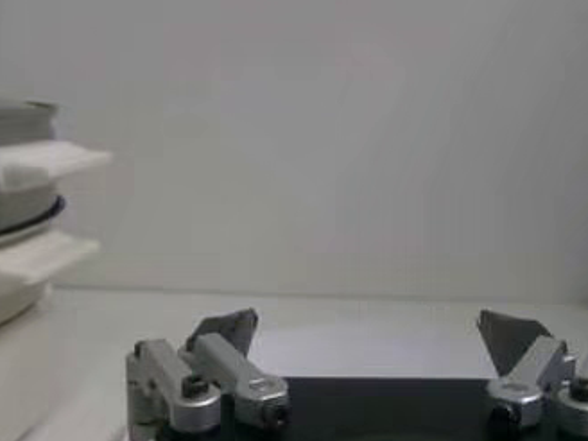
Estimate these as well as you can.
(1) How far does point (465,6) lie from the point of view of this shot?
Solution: 60.0 centimetres.
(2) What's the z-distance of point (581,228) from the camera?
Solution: 64.3 centimetres.
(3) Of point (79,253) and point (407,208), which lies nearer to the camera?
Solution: Point (79,253).
